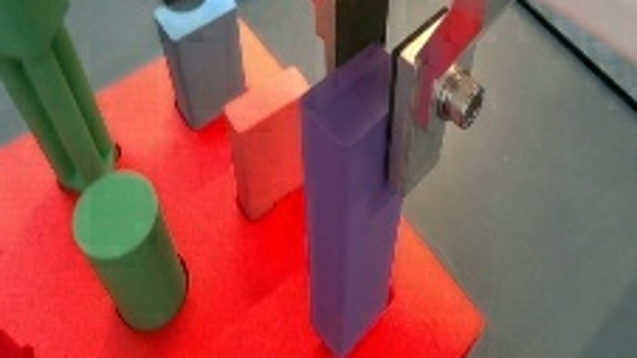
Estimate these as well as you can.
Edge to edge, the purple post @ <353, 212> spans 33mm.
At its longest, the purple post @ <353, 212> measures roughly 101mm.
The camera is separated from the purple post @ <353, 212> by 146mm.
